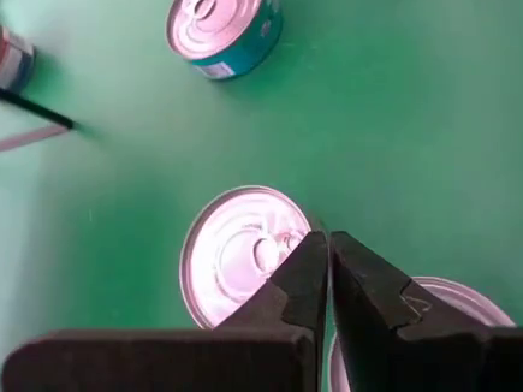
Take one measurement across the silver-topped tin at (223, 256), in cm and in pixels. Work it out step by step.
Actual span ≈ 8.2 cm
Endpoints: (183, 297), (285, 195)
Span in pixels = sqrt((285 - 183)^2 + (297 - 195)^2) = 144 px
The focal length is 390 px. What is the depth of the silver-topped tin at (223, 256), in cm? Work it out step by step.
Depth = focal length * actual span / span in pixels = 390 * 8.2 / 144 = 22.2 cm
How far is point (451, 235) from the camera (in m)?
0.20
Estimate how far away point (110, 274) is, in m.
0.29
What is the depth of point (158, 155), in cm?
30.7
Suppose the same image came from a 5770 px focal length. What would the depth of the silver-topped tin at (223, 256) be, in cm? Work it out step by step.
Depth = focal length * actual span / span in pixels = 5770 * 8.2 / 144 = 328.6 cm
